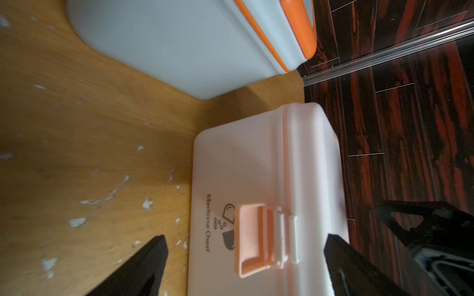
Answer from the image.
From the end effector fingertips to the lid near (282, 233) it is 4.7 centimeters.
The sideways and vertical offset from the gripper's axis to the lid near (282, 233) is 3.1 centimeters to the right and 2.5 centimeters down.
